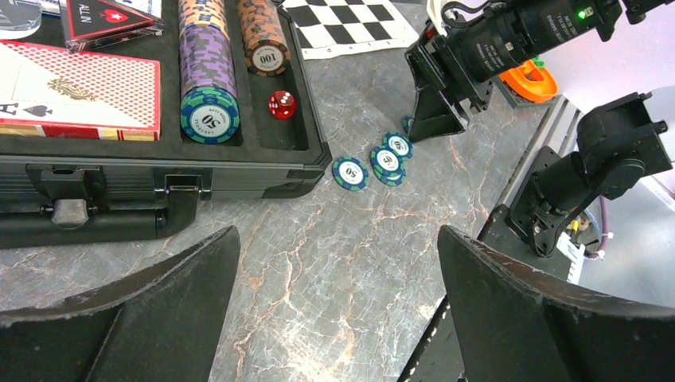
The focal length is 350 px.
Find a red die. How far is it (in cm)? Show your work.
Location: (282, 101)
Opposite edges: (272, 95), (292, 114)
Size in the image = sqrt((292 - 272)^2 + (114 - 95)^2) = 28 px
Real size ≈ 2.3 cm
Distance = focal length * real size / size in the image = 350 * 2.3 / 28 = 28.7 cm
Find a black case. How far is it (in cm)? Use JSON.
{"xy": [76, 177], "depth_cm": 18.8}
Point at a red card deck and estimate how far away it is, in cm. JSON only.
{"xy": [83, 95], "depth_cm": 20.6}
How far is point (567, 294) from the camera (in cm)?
7.7
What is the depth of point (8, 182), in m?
0.191
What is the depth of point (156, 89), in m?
0.228
